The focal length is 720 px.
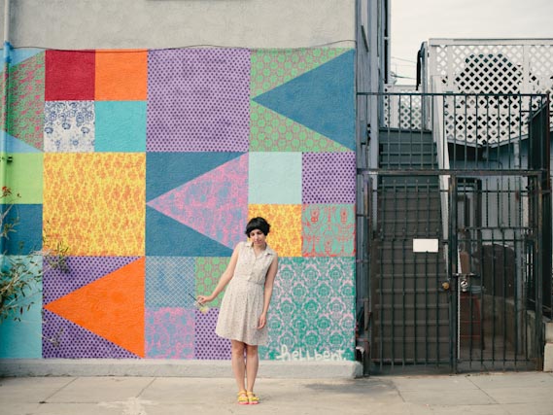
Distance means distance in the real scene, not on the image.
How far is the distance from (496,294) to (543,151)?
2.76m

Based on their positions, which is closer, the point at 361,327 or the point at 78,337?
the point at 78,337

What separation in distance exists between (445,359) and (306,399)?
2.50 meters

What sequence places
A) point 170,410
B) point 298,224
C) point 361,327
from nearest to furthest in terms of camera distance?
point 170,410 → point 298,224 → point 361,327

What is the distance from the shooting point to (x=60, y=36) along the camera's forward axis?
8.08 metres

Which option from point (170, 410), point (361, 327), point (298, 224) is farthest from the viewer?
point (361, 327)

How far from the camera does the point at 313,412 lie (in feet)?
20.9

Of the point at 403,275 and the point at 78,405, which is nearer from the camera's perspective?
the point at 78,405

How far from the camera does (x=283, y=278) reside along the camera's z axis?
25.6ft

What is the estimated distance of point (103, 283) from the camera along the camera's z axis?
7934 mm

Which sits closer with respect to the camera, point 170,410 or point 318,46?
point 170,410

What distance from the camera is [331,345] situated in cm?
780

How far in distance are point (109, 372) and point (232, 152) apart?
8.98 ft

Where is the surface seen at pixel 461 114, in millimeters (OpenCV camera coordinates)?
(3342, -1689, 13071)

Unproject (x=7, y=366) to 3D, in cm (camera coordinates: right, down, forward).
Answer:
(-294, 174, 789)

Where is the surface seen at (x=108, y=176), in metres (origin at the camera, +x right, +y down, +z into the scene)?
(-1.85, -0.34, 7.96)

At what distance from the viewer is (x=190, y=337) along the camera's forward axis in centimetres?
787

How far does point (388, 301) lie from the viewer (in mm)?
9028

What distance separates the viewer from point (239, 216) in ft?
25.8

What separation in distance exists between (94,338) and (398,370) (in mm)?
3397

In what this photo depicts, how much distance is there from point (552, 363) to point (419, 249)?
196cm

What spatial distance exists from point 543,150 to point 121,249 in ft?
16.0

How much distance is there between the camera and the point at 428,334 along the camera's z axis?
27.5ft
